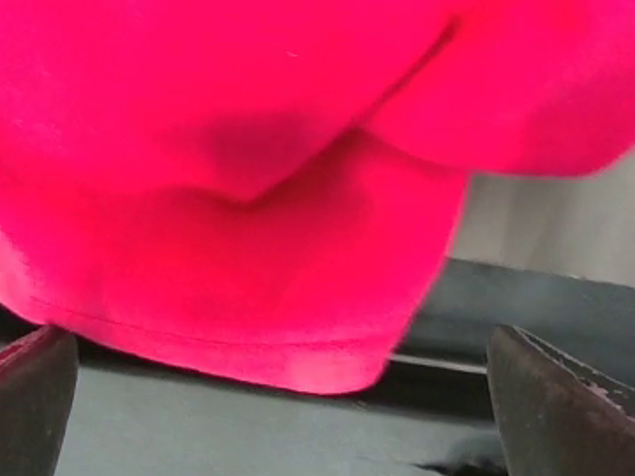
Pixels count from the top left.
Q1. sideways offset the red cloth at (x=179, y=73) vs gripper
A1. Left 1.5 centimeters

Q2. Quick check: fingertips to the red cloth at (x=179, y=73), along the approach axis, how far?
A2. 1.3 centimeters

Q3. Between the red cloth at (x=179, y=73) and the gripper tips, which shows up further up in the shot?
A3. The red cloth at (x=179, y=73)

